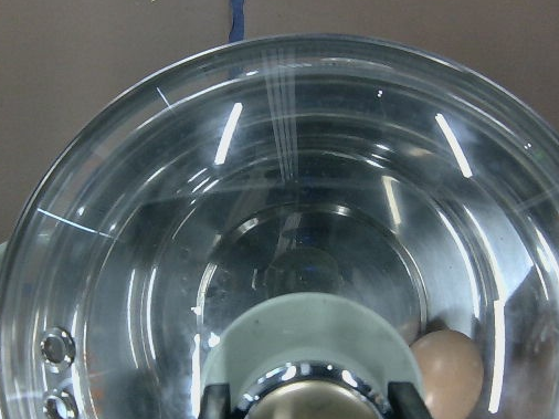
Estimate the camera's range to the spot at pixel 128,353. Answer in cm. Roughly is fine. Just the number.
25
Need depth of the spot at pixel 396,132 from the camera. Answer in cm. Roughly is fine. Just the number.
23
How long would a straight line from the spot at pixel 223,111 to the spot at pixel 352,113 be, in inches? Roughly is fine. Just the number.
2
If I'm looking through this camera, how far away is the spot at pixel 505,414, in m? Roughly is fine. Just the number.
0.24
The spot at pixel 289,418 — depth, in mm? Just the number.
133
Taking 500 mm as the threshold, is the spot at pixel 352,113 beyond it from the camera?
no
